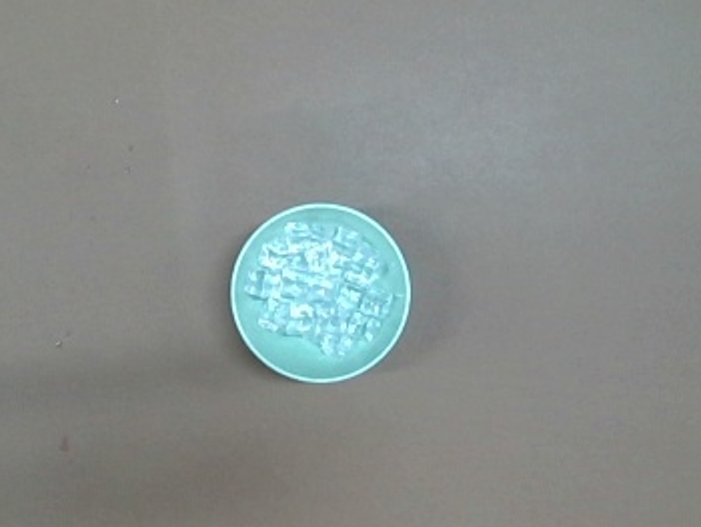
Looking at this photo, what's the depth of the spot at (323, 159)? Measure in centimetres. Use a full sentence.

Along the camera's viewing axis, the spot at (323, 159) is 62.5 centimetres out.

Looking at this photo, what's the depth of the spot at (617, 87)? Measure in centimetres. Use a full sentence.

Along the camera's viewing axis, the spot at (617, 87) is 63.2 centimetres out.

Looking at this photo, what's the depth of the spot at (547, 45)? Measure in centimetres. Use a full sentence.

Along the camera's viewing axis, the spot at (547, 45) is 62.8 centimetres out.

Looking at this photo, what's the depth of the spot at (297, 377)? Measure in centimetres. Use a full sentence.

Along the camera's viewing axis, the spot at (297, 377) is 58.2 centimetres out.

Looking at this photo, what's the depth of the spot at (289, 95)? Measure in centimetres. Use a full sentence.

Along the camera's viewing axis, the spot at (289, 95) is 62.2 centimetres out.

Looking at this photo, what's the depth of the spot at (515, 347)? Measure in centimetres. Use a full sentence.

Along the camera's viewing axis, the spot at (515, 347) is 63.9 centimetres out.

